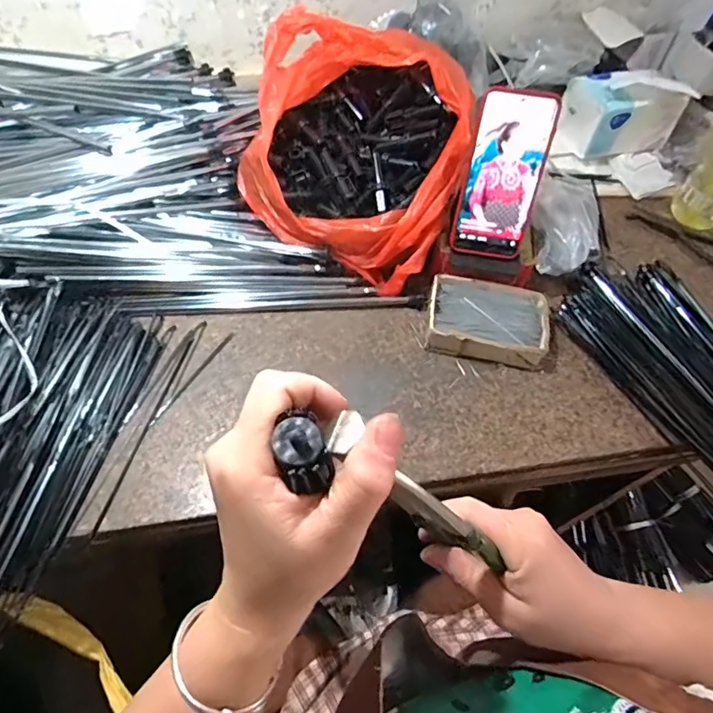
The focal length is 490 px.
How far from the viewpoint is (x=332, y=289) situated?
1.937ft

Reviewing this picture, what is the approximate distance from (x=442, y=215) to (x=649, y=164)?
38.3 centimetres

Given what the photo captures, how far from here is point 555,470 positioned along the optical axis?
0.515 m

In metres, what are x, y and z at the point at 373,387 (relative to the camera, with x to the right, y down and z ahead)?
(0.018, 0.034, 0.531)

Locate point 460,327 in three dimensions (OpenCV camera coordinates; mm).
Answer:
(116, -33, 547)

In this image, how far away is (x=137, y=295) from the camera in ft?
1.797

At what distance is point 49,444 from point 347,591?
828 mm

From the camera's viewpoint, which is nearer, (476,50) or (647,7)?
(476,50)

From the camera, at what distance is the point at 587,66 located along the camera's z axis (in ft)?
2.398

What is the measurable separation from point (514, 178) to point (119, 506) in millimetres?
512

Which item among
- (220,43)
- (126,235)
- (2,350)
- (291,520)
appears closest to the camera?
(291,520)

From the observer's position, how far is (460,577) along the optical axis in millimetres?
277

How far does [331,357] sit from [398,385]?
80 mm

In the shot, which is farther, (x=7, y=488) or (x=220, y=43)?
(x=220, y=43)

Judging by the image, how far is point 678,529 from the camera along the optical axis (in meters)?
1.175

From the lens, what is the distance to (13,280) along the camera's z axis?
49.8 cm

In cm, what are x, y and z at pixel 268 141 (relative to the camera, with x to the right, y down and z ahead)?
(-9.7, -23.7, 53.7)

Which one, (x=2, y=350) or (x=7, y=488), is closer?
(x=7, y=488)

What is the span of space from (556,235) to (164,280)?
0.460m

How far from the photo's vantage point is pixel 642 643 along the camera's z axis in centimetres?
28.0

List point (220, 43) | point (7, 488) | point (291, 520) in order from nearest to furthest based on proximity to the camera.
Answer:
point (291, 520) → point (7, 488) → point (220, 43)

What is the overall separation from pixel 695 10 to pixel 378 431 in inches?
35.93

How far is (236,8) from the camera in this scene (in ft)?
2.288
